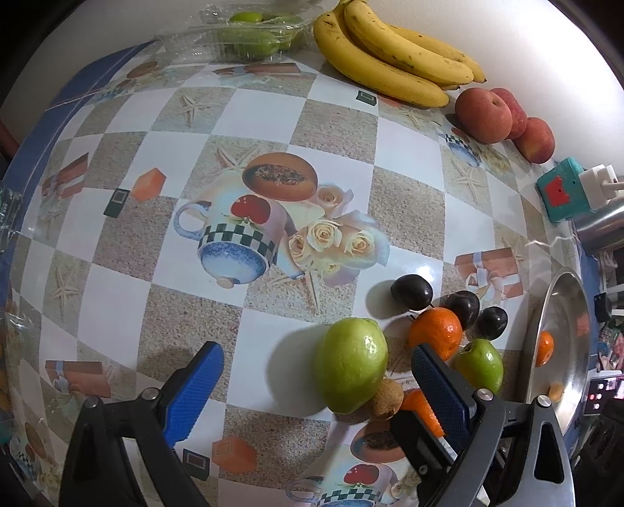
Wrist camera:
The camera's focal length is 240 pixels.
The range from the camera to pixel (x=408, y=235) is 16 cm.
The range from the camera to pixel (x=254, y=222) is 15 cm.
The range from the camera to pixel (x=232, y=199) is 15 cm.
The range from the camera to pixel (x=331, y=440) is 13 cm.
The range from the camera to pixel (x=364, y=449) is 13 cm.
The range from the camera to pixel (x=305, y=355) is 14 cm.
